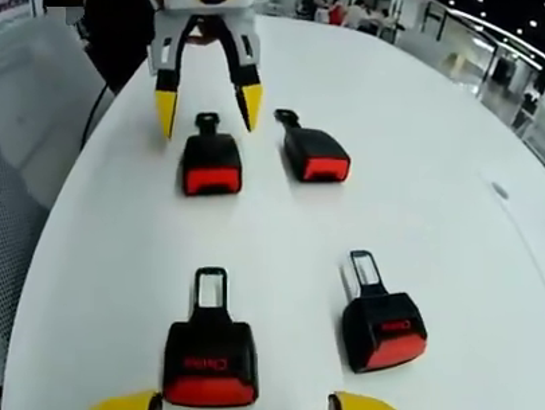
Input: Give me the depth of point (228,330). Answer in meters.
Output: 0.145 m.
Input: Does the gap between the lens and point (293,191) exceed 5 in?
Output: Yes.
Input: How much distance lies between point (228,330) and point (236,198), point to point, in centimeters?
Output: 13.0 cm.
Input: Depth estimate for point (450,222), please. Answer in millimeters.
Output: 284 mm.
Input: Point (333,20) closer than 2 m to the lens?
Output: No.
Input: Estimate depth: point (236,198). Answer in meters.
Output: 0.252 m.
